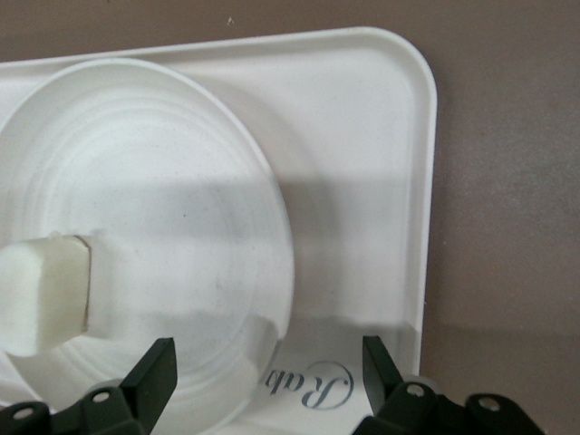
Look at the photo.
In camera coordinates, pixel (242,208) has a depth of 185 mm.
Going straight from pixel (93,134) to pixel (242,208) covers 104 mm.
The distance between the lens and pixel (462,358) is 162 mm.
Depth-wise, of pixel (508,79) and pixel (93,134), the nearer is pixel (508,79).
